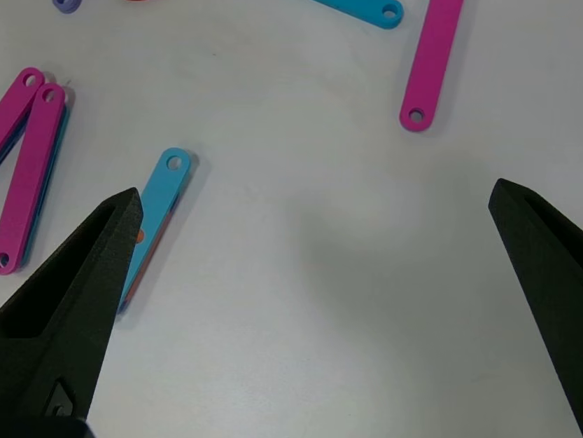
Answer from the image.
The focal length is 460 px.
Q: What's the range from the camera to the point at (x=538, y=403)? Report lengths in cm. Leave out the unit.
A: 24.6
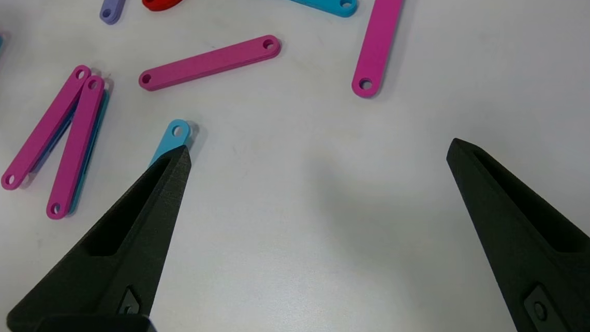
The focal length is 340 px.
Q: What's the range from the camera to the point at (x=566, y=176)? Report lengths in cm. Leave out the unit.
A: 21.3
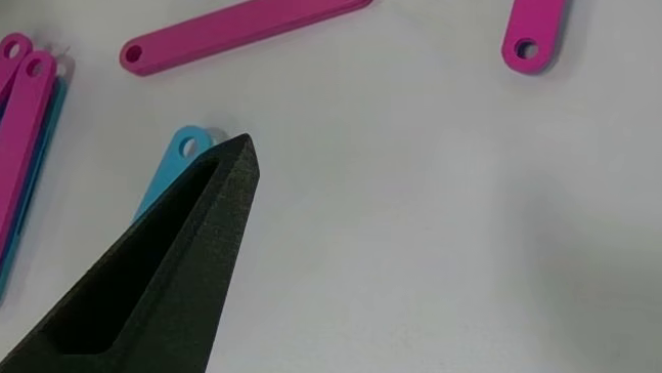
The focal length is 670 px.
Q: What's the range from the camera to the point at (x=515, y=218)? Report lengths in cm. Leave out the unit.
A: 24.9
